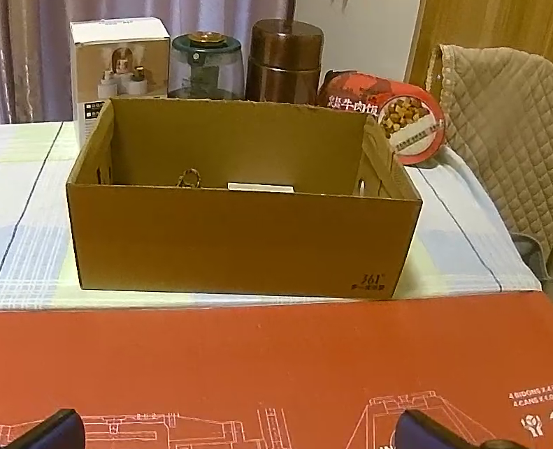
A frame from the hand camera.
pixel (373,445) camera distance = 0.41 meters
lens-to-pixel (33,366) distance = 0.42 meters
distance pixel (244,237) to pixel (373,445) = 0.22 meters
